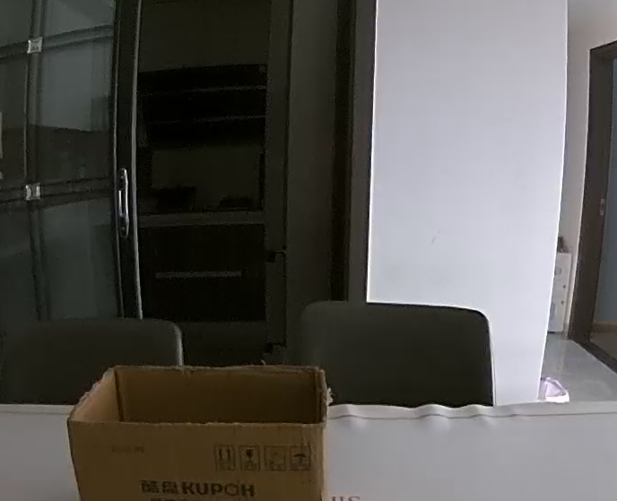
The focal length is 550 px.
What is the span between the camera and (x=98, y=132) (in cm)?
167.6

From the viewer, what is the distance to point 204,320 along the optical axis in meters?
3.273

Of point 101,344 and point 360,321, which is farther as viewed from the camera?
point 360,321

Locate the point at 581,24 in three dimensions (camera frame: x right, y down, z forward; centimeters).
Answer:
(183.0, -169.8, 333.9)

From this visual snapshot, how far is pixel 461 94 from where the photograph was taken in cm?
154.7

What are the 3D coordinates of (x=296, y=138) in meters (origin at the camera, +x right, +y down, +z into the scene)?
(-0.042, -0.369, 1.789)

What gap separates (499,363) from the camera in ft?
5.496

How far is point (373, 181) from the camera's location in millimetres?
1580

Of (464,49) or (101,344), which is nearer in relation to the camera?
(101,344)

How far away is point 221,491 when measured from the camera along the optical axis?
1.424ft

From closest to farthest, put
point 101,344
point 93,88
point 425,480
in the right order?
1. point 425,480
2. point 101,344
3. point 93,88

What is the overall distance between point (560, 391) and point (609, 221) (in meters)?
1.873

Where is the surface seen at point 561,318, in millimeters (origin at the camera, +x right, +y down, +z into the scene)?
(1778, 423, 3592)

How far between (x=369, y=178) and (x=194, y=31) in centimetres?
146.6

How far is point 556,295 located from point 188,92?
271.3cm

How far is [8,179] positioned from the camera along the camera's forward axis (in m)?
1.699

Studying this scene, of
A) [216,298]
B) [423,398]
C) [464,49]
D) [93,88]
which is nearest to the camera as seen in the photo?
[423,398]

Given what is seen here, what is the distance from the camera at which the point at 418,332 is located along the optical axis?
0.996 meters

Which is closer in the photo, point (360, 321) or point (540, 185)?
point (360, 321)

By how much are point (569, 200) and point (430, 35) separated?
2485 millimetres

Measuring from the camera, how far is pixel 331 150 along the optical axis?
1.781 m

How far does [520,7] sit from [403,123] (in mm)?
544

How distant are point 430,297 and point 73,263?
3.795 feet
